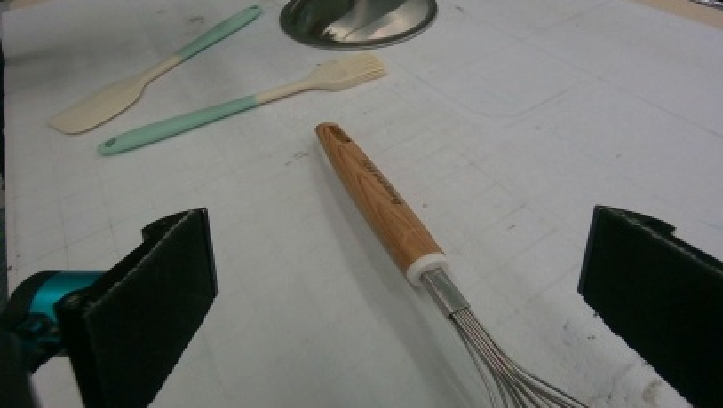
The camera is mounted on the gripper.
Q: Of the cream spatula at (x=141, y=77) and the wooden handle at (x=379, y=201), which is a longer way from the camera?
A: The cream spatula.
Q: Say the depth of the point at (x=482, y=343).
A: 14.9 cm.
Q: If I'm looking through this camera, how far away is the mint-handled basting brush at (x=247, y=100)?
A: 26.9 cm.
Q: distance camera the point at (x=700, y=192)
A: 20.2 cm.
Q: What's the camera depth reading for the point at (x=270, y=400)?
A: 14.7 cm.
